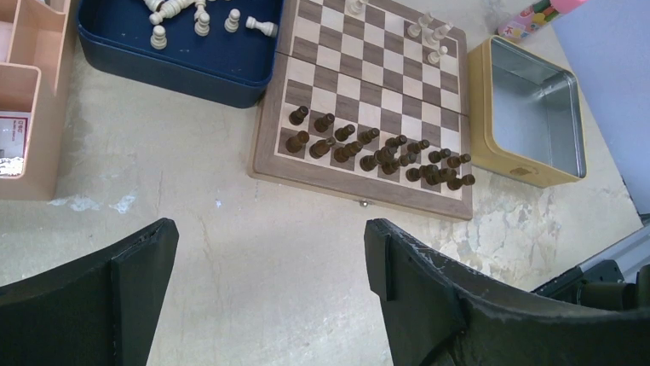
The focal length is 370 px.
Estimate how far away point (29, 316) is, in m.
0.06
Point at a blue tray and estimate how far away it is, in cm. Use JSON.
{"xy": [221, 62], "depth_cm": 41.5}
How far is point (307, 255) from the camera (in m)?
0.40
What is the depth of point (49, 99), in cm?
29.2
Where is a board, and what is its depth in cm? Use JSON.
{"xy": [355, 72], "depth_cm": 45.2}
